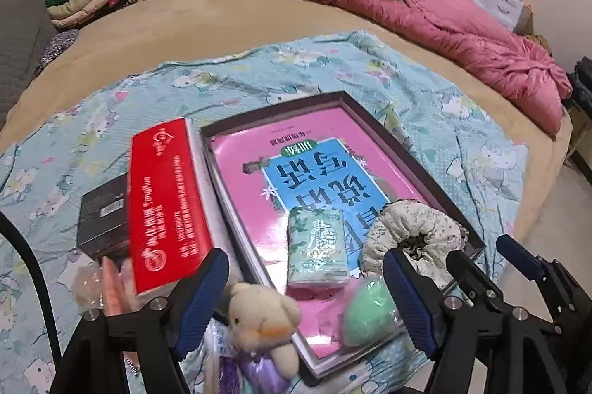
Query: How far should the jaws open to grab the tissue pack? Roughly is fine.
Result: Somewhere near 2in.
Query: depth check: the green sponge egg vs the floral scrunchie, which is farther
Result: The floral scrunchie is the farther one.
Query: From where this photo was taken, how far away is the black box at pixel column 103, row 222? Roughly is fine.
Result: Depth: 7in.
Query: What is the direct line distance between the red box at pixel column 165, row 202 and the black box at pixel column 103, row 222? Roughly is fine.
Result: I get 3in.
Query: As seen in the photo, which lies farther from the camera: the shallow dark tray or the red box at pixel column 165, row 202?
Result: That would be the shallow dark tray.
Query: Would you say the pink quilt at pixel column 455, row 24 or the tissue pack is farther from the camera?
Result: The pink quilt is deeper.
